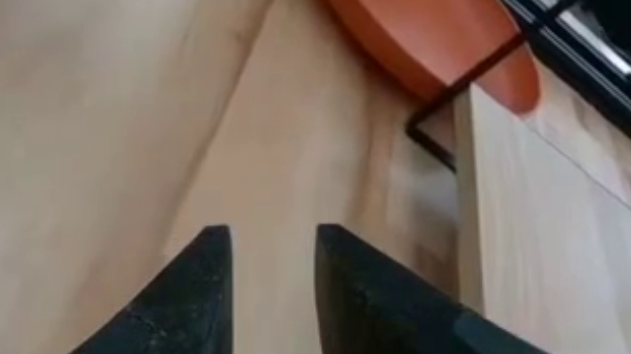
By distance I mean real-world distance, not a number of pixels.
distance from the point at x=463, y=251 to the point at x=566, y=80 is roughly thirty-eight centimetres
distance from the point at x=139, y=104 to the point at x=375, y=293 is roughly twenty centimetres
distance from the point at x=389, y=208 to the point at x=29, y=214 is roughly eighteen centimetres
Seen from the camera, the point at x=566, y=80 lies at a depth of sixty-one centimetres.
